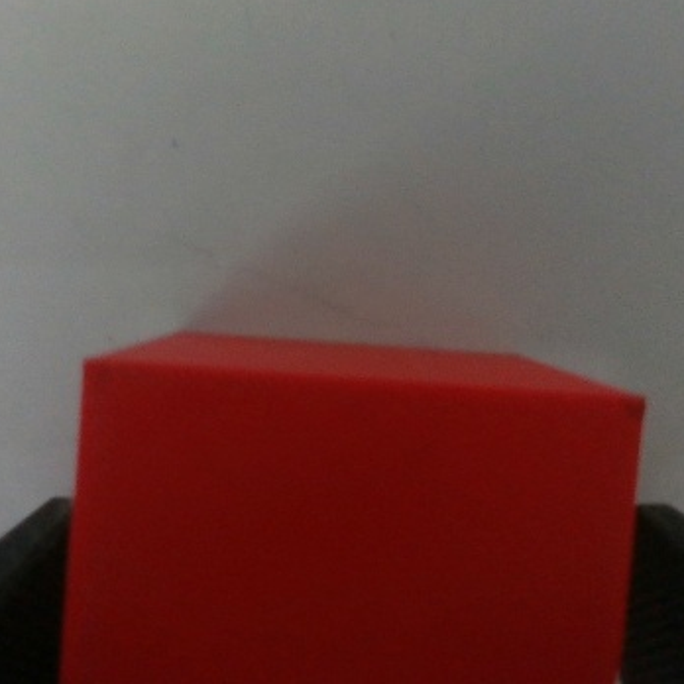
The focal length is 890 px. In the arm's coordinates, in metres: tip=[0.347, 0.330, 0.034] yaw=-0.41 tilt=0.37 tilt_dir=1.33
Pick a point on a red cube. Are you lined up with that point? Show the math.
Red cube: at (354, 508)
Spot straight below the gripper: (356, 565)
Error right in the image ≈ 0.000 m
Error up in the image ≈ 0.012 m
Image right, in the arm's axes = (cos(yaw), sin(yaw)) = (cos(-0.41), sin(-0.41)) = (0.917, -0.399)
Image up, in the arm's axes = (-sin(yaw), cos(yaw)) = (0.399, 0.917)
Move = error right * image right + error up * image up = 0.000 * (0.917, -0.399) + 0.012 * (0.399, 0.917) = (0.005, 0.011) m
New position = tip + move = (0.347, 0.330) + (0.005, 0.011) = (0.352, 0.341) m
Distance to move = sqrt(0.005^2 + 0.011^2) = 0.012 m
Lined up (within 0.02 m)? 0.012 < 0.02, so yes
